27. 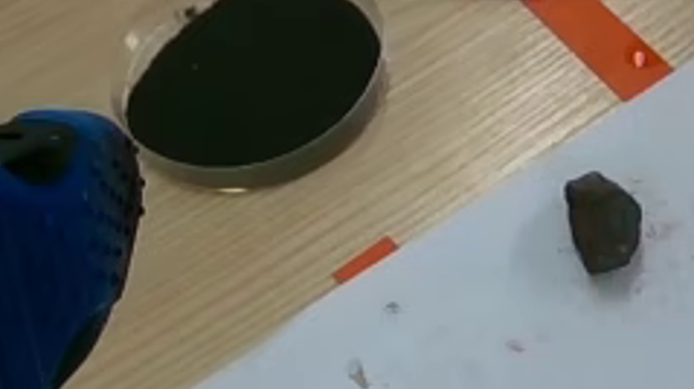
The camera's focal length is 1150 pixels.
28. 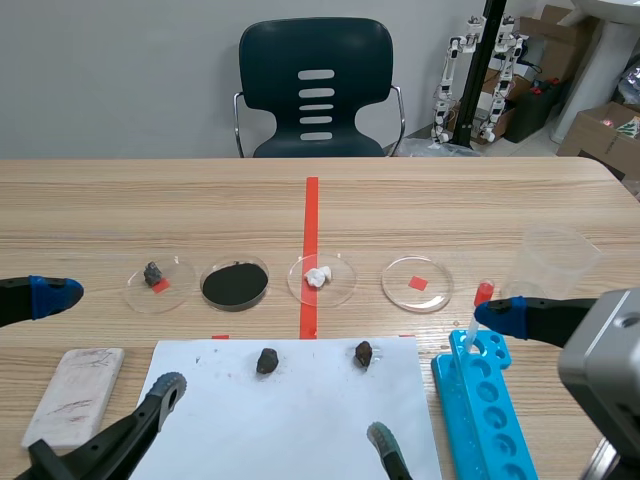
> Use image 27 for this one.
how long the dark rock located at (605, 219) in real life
Approximately 2.8 centimeters
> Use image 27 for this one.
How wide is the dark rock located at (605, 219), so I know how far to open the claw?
Approximately 1.9 centimeters
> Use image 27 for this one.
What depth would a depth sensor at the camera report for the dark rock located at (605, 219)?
Approximately 30.8 centimeters
